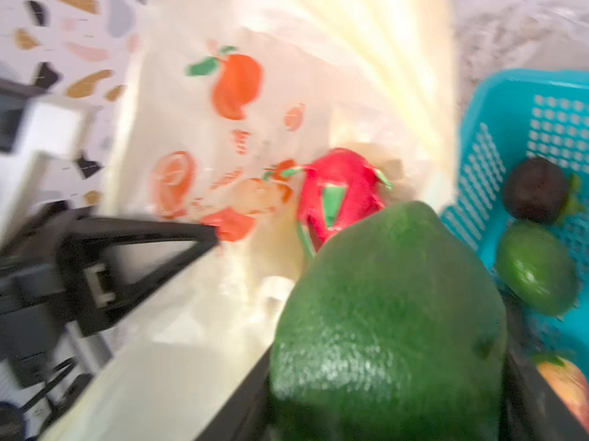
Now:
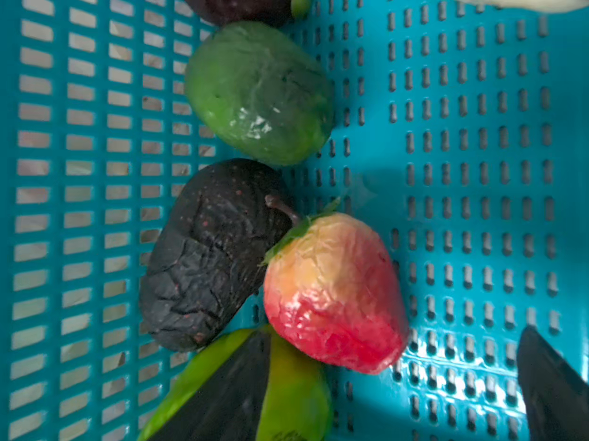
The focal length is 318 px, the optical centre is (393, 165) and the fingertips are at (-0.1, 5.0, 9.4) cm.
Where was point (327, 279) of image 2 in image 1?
[576, 401]
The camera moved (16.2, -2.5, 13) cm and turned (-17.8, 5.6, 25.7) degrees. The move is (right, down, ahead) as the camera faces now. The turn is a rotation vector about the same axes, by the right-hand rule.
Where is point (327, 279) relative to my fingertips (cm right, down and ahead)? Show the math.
Same point in image 1: (576, 401)
Lens distortion: small
Without the rotation = (576, 401) rotated by (17.8, -5.6, -25.7) degrees = (568, 193)
Disparity in x = 568 - 327 = 241 px
Pixels from centre = 568 - 393 = 175 px
Depth = (focal length × move right - pixels from centre × move ahead) / disparity = (318 × 16.2 - 175 × 13) / 241 = (5151.6 - 2275) / 241 = 2876.6 / 241 = 11.9 cm
Right of the camera ≈ -2.5 cm
Down from the camera ≈ 4.0 cm
From the fingertips = (right, down, depth) - fingertips = (-2.5, 4.0, 11.9) - (-0.1, 5.0, 9.4) = (-2.4, -1.0, 2.5) cm
Between the fingers? no
